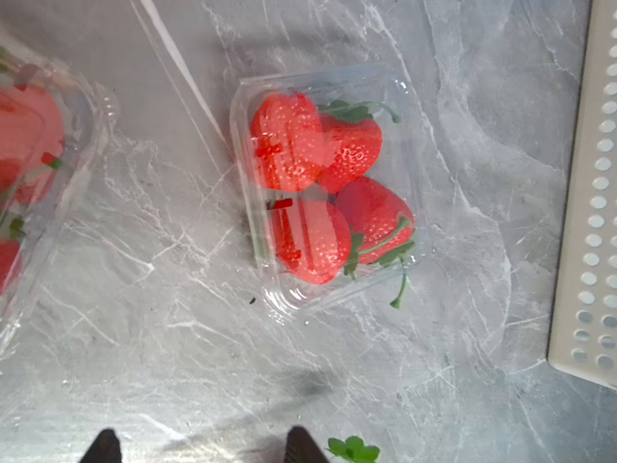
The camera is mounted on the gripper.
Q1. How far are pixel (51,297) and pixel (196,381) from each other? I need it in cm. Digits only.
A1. 8.2

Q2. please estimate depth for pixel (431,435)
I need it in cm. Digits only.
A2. 30.4

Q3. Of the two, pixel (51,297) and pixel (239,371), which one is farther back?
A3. pixel (239,371)

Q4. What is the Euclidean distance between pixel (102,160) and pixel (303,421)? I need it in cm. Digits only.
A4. 17.8

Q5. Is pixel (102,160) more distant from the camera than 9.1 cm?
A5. Yes.

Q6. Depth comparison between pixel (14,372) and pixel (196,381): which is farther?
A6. pixel (196,381)

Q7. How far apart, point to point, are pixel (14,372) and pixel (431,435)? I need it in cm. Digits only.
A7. 27.9

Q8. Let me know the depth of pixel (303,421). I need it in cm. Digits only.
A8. 23.0

